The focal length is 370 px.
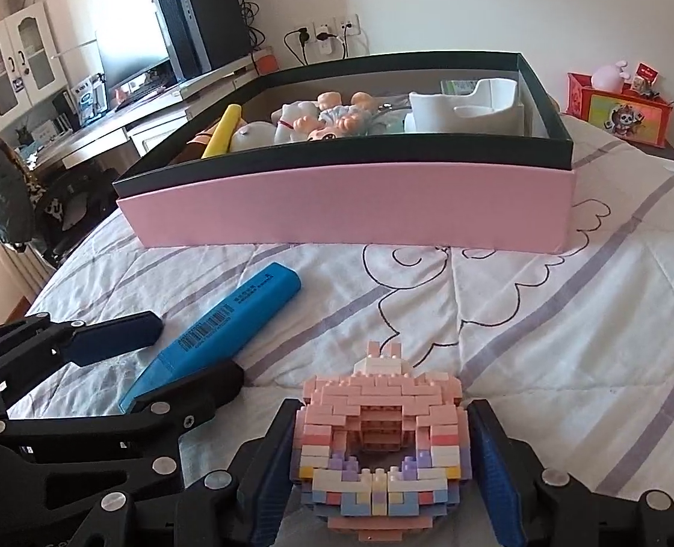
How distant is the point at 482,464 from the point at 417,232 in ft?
0.39

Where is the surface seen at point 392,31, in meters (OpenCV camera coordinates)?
(0.163, -0.871, 1.110)

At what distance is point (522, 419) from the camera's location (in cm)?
10.3

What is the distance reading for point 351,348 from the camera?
145mm

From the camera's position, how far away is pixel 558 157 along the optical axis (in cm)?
12.9

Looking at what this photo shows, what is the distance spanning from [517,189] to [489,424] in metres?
0.10

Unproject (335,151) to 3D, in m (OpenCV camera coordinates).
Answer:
(-0.002, -0.056, 0.164)

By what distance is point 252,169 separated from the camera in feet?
0.60

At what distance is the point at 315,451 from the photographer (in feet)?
0.30

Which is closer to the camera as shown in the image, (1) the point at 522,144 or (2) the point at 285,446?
(2) the point at 285,446

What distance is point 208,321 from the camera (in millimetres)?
158

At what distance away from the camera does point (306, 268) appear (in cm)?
18.9

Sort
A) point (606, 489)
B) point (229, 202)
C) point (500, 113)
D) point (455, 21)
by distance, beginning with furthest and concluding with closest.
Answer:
point (455, 21)
point (229, 202)
point (500, 113)
point (606, 489)

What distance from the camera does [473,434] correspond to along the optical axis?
0.301ft

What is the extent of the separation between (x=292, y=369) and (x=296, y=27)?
4.761 ft

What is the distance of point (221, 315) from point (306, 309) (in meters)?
0.04

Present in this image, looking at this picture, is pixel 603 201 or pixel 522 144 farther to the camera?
pixel 603 201

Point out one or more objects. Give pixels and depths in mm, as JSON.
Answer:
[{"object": "fragile pink toy-brick donut", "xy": [381, 446], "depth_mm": 104}]
